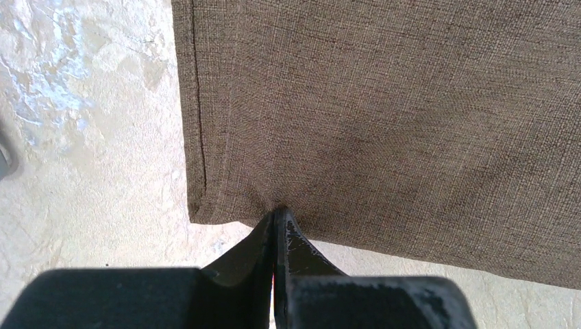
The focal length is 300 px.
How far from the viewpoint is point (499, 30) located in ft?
0.360

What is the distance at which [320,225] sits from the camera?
6.04 inches

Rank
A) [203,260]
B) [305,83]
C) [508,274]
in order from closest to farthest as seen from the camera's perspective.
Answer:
[305,83]
[508,274]
[203,260]

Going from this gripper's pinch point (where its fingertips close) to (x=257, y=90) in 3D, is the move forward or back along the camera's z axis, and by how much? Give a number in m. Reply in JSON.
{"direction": "back", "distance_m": 0.020}

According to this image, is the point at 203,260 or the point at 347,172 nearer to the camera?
the point at 347,172

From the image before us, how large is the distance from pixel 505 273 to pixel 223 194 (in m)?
0.149

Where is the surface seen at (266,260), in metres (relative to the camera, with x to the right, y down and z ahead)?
(-0.009, 0.029, 0.090)

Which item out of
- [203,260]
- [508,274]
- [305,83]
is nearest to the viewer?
[305,83]

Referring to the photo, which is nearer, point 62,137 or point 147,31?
point 147,31

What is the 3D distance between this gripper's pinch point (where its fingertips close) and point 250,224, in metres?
0.020

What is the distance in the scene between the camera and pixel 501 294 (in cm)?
17.2

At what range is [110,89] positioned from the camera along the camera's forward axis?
0.140m

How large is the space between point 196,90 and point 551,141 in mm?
153

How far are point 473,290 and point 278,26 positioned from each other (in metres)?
0.181

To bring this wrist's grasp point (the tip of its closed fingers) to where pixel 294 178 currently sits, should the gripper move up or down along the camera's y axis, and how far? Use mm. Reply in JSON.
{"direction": "up", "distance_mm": 19}

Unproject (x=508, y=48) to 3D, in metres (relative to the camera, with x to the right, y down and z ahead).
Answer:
(0.082, -0.046, 0.111)

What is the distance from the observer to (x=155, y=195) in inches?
6.46

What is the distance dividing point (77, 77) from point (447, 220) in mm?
189

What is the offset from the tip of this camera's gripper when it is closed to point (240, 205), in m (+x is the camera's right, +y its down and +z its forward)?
(-0.021, -0.005, 0.006)

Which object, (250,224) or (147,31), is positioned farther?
(250,224)

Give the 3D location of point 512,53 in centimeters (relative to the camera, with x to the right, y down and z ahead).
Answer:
(8.4, -4.4, 11.2)

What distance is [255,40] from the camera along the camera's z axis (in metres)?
0.120

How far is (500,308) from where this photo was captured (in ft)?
0.581

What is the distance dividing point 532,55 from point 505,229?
2.99 inches

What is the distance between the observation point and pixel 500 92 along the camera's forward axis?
0.387 feet

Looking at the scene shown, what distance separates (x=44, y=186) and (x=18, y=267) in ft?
0.260

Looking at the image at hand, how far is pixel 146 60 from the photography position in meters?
0.133
